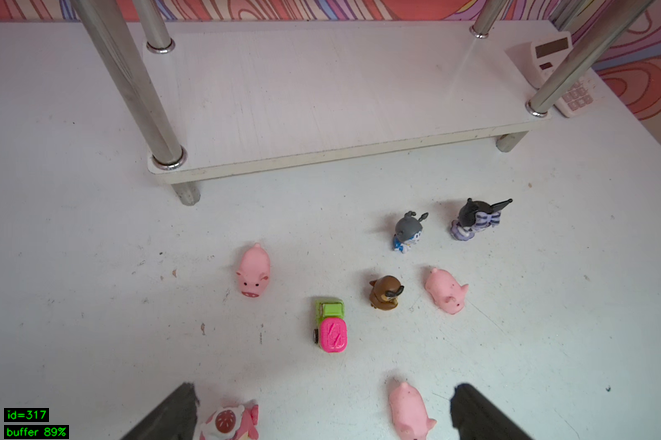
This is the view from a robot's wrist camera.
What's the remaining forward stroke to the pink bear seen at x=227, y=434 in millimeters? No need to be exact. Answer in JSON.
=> {"result_mm": 51}
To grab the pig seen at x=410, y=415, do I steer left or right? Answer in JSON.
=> {"result": "right"}
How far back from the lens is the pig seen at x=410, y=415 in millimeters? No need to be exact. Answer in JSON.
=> {"result_mm": 243}
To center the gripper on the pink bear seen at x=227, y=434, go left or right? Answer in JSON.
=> {"result": "left"}
